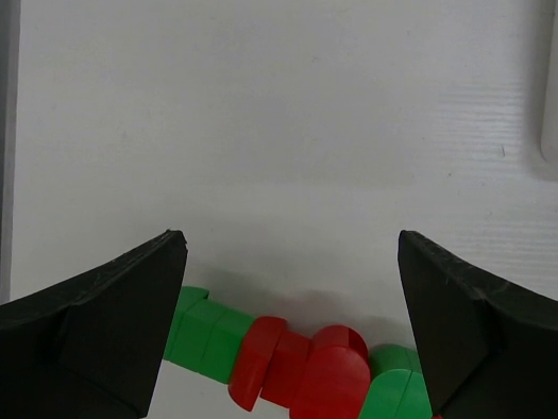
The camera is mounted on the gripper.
> If a laser pointer's dot moved from the red arched lego at (326, 406) to the green brick at (234, 323) on a screen displaying this picture, would it travel left or right?
Options: right | left
left
> If the arm must stay on the far side of the red arched lego at (326, 406) from the green brick at (234, 323), which side of the red arched lego at (326, 406) should it be on, left or right?
Options: right | left
right
